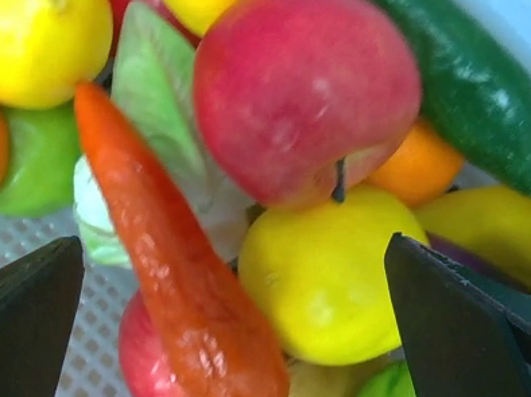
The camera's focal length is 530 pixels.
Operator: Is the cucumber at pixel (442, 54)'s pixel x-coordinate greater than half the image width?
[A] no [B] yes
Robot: B
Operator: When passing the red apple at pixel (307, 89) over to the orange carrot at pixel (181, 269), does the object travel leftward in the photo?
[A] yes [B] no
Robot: A
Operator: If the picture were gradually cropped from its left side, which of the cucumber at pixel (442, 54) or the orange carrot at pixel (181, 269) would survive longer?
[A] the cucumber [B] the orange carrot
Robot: A
